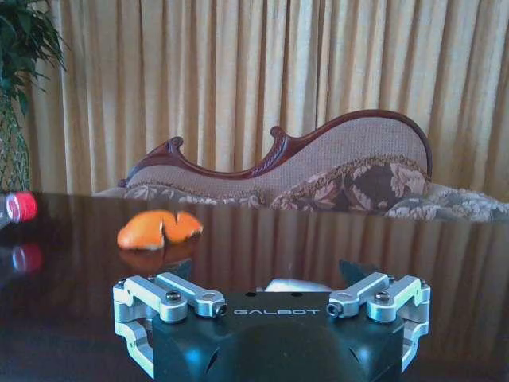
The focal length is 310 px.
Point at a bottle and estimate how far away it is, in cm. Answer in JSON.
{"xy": [18, 207], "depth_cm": 34.8}
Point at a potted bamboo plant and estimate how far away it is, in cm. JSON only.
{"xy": [30, 39], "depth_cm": 172.6}
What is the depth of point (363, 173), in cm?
137.9
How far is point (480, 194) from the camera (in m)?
1.239
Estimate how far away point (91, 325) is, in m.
0.211
